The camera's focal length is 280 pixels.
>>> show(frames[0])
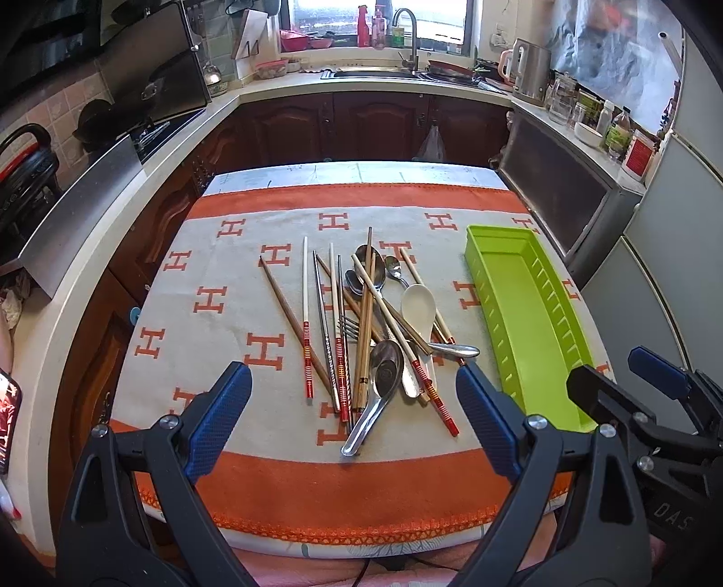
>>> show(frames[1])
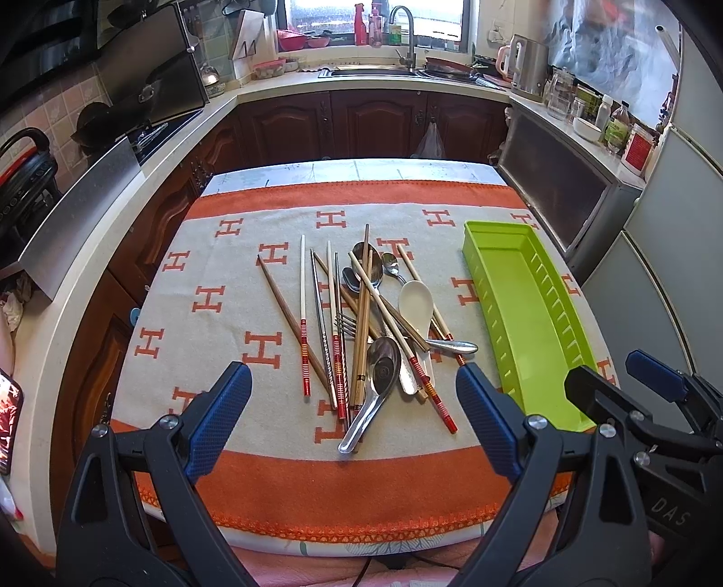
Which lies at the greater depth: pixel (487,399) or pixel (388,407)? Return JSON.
{"result": "pixel (388,407)"}

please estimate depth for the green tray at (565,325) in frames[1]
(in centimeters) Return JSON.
{"result_cm": 27.2}

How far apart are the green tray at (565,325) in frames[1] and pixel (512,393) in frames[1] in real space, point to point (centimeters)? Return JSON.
{"result_cm": 12.9}

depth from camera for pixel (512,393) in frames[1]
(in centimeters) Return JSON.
{"result_cm": 22.9}

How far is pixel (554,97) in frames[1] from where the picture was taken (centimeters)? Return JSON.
{"result_cm": 64.2}

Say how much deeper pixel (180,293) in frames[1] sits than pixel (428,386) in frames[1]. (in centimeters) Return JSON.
{"result_cm": 9.0}

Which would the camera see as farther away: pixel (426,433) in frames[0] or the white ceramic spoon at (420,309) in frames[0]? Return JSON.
{"result": "white ceramic spoon at (420,309) in frames[0]"}

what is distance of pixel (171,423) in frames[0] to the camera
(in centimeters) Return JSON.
{"result_cm": 6.7}

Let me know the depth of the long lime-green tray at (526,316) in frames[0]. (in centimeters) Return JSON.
{"result_cm": 31.6}

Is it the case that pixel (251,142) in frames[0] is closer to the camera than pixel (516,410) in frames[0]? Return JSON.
{"result": false}

